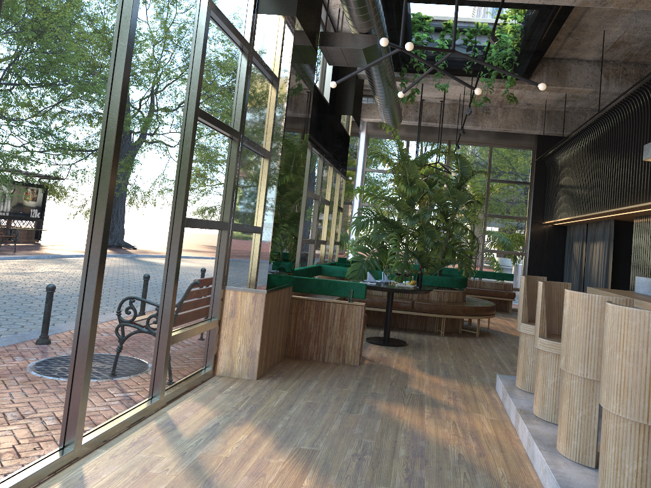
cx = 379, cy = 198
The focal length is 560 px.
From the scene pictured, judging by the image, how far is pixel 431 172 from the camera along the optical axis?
13219 millimetres

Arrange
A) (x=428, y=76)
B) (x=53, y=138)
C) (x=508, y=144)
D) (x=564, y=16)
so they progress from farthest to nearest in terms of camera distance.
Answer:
(x=508, y=144) → (x=428, y=76) → (x=564, y=16) → (x=53, y=138)

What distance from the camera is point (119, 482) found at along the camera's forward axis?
110 inches

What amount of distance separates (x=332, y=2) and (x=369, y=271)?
13.0 ft

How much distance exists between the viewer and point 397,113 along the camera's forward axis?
10.1 m

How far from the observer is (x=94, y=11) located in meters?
2.90

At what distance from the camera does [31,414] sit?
8.85ft

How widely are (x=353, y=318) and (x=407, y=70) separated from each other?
4.57 meters

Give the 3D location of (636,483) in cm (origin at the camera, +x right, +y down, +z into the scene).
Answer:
(111, 123, 243)

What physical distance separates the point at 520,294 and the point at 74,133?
3.70 meters

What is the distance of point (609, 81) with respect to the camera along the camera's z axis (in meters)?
8.85

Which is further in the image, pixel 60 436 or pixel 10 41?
pixel 60 436

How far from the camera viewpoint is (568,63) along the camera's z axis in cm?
892

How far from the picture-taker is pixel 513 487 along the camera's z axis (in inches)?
125

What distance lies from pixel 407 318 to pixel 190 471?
5893mm

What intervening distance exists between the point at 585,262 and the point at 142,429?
905 cm

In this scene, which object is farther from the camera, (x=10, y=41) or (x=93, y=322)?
(x=93, y=322)

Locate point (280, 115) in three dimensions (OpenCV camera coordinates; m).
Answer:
(-0.90, -0.75, 5.10)

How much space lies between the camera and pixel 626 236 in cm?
953

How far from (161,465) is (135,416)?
68 cm

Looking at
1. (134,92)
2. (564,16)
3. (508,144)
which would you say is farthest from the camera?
(508,144)

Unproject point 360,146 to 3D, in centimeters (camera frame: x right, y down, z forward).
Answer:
(-43, -122, 1314)
